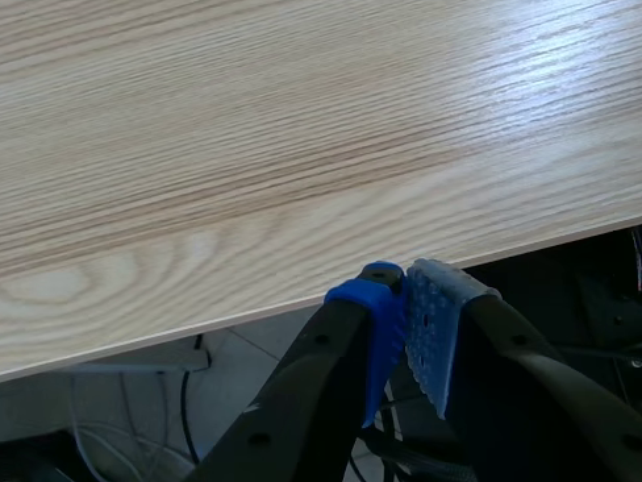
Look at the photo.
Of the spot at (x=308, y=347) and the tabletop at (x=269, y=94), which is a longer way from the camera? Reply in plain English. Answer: Of the spot at (x=308, y=347) and the tabletop at (x=269, y=94), the one with the larger depth is the tabletop at (x=269, y=94).
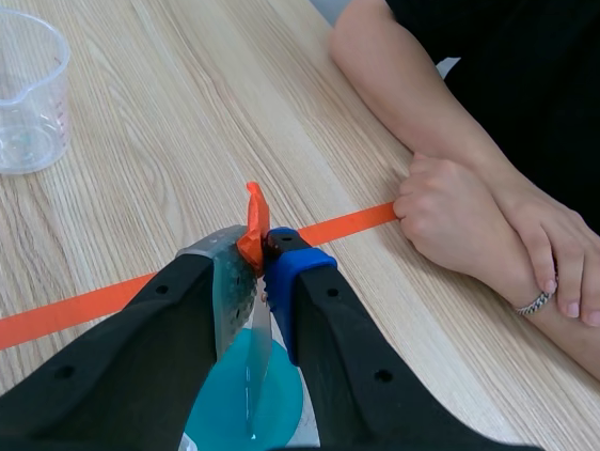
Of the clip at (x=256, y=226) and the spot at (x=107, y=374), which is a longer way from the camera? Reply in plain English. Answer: Of the clip at (x=256, y=226) and the spot at (x=107, y=374), the one with the larger depth is the clip at (x=256, y=226).
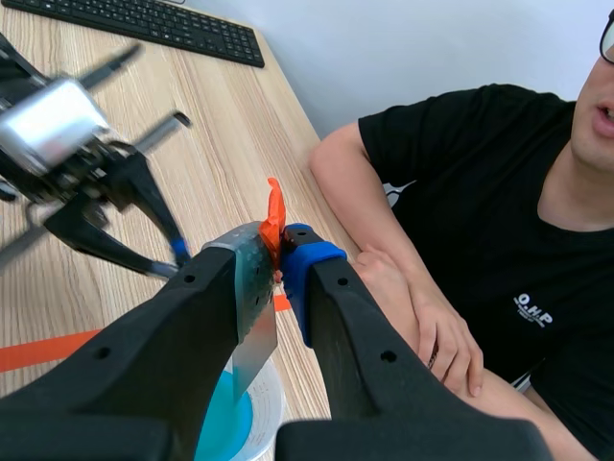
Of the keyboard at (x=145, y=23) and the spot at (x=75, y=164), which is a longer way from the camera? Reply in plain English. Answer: Of the keyboard at (x=145, y=23) and the spot at (x=75, y=164), the one with the larger depth is the keyboard at (x=145, y=23).
